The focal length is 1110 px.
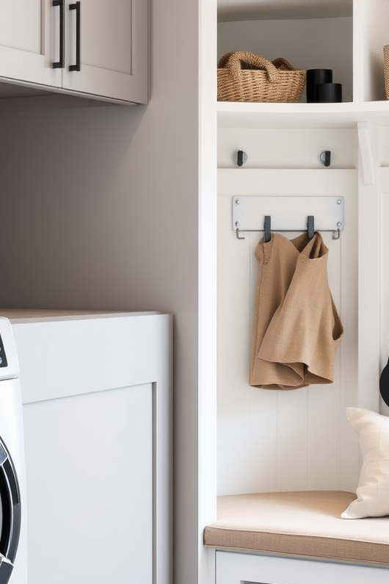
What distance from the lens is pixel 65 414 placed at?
2.43 metres

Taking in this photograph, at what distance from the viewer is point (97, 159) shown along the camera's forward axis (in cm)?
296

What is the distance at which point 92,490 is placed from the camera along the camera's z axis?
253 centimetres

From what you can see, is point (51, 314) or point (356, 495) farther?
point (356, 495)

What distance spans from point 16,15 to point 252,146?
3.43ft

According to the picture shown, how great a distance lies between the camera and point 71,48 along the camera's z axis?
2.60m

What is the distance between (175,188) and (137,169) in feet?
0.40

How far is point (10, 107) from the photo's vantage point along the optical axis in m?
3.04

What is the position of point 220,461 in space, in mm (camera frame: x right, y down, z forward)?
(78, 507, 3312)

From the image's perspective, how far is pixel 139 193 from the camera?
2911mm

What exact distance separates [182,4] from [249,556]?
4.67 feet

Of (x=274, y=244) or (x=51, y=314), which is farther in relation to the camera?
(x=274, y=244)

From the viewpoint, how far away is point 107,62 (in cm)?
275

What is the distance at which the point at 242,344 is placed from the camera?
3323 mm

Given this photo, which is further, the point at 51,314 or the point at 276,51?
the point at 276,51

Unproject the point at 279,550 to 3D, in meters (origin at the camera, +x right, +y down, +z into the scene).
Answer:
(0.21, 0.65, 2.78)

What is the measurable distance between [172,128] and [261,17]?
0.61 meters

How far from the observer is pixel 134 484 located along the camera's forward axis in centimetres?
270

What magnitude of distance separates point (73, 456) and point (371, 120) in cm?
132

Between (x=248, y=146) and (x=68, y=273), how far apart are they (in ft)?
2.27

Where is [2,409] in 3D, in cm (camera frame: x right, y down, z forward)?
(-36, 22, 204)
